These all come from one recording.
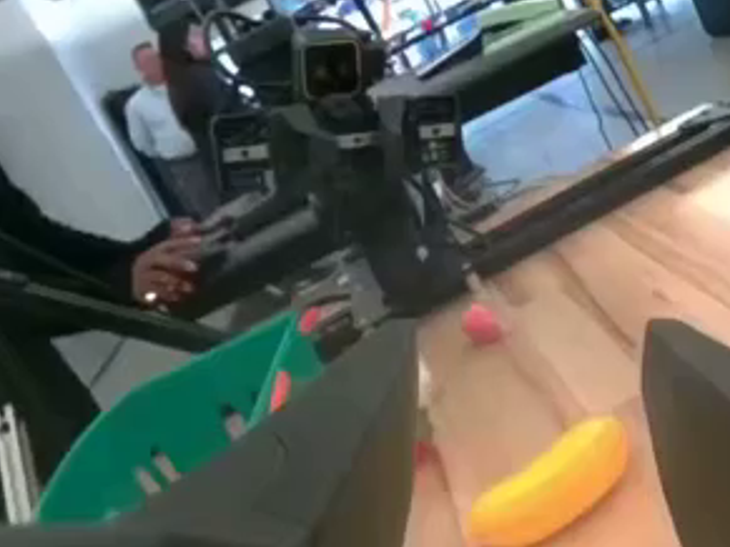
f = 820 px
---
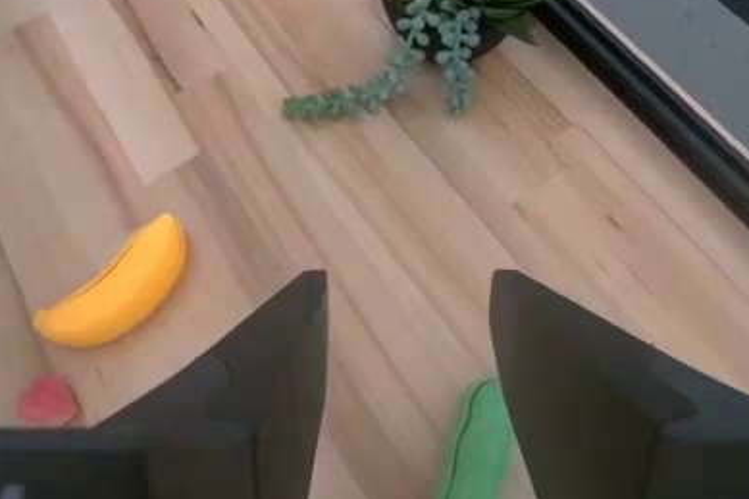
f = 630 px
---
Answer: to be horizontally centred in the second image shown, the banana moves right.
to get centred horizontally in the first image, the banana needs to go left.
